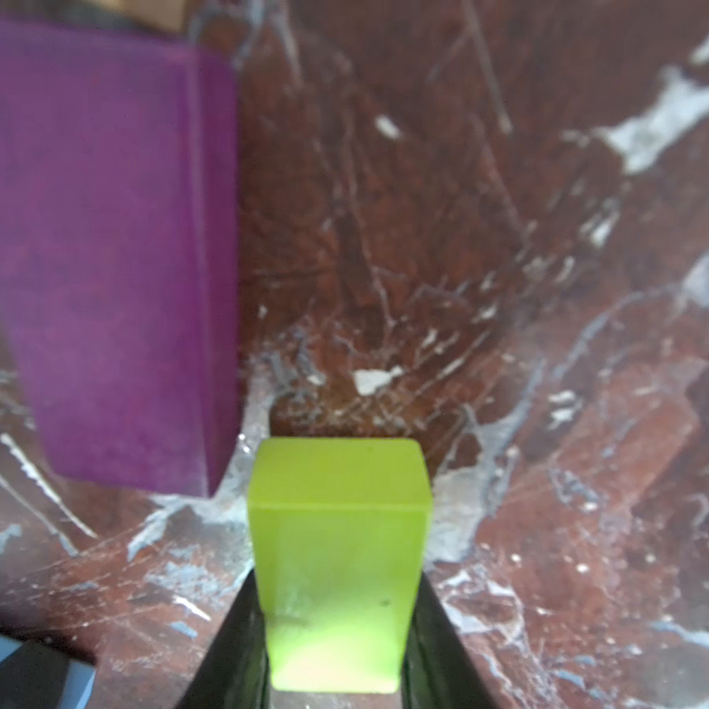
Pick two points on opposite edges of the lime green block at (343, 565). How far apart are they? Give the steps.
Real span ~ 2.9 cm
Endpoints: (255, 564), (421, 566)
Span in the image = sqrt((421 - 255)**2 + (566 - 564)**2) = 166 px
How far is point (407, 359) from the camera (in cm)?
6.8
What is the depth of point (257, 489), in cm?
6.4
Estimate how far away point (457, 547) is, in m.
0.089
